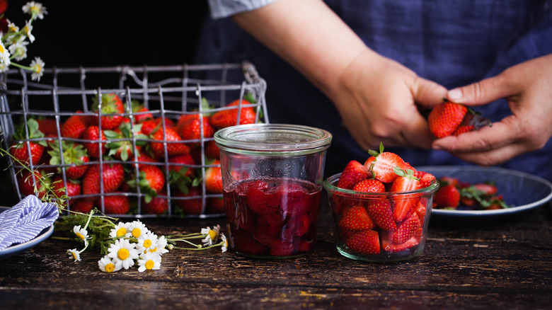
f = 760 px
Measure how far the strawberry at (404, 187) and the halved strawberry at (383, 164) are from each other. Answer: Best guess: 1.2 in.
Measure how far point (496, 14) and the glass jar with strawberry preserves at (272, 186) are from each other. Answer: Best guess: 19.7 in.
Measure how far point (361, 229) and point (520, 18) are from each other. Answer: Best guess: 19.5 in.
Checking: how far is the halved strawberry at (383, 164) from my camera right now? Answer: Maybe 28.6 in.
